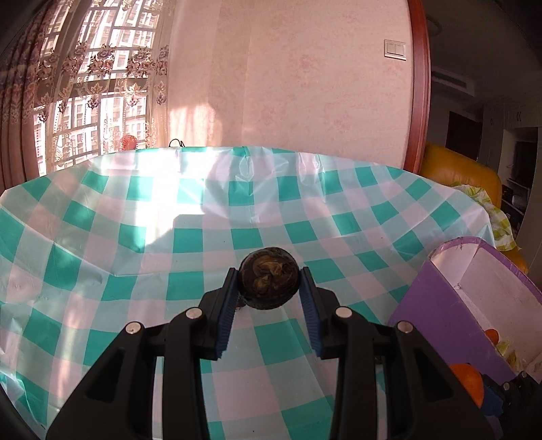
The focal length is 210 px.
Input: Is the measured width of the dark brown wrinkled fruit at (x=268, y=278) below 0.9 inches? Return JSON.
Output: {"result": false}
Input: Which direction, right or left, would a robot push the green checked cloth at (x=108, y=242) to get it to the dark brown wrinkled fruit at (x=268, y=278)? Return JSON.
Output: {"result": "right"}
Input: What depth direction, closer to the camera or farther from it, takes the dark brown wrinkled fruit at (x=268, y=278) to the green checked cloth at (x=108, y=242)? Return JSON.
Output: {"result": "farther"}
